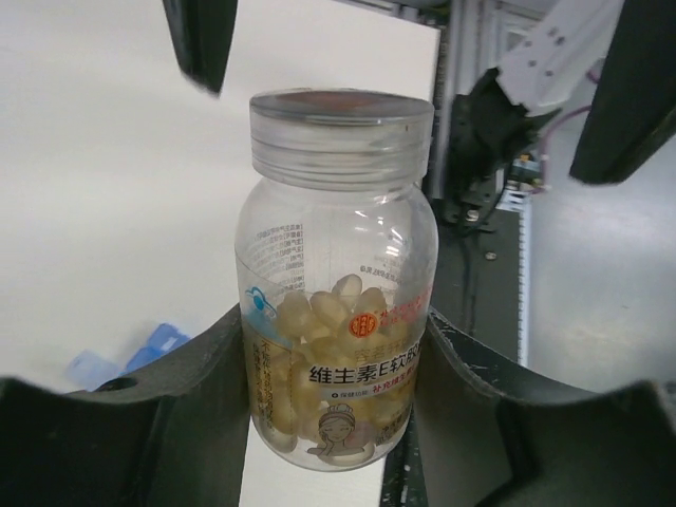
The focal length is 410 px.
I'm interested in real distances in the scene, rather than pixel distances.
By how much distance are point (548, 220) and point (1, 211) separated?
0.646 metres

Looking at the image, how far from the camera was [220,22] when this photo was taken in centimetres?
9.2

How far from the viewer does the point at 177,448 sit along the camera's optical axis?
2.73 inches

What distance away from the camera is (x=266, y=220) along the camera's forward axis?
0.302 feet

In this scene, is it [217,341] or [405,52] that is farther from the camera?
[405,52]

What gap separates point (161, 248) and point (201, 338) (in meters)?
0.384

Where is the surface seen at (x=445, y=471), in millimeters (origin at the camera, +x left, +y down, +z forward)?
(-24, 50, 95)

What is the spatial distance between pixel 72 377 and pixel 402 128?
439 mm

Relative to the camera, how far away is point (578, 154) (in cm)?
9.0

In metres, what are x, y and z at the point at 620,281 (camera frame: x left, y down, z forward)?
(-0.360, 0.032, 0.528)

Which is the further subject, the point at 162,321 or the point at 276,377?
the point at 162,321

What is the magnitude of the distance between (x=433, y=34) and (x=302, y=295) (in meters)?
0.645

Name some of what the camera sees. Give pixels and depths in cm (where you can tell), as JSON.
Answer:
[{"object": "clear plastic bottle", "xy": [336, 306]}, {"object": "pill box", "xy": [158, 343], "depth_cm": 40.0}]

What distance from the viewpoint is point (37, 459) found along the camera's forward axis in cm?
4.3

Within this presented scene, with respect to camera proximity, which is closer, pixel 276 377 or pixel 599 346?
pixel 276 377

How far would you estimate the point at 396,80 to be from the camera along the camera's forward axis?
1.892ft

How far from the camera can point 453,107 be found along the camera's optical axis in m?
0.568

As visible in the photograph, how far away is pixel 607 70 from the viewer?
0.270ft
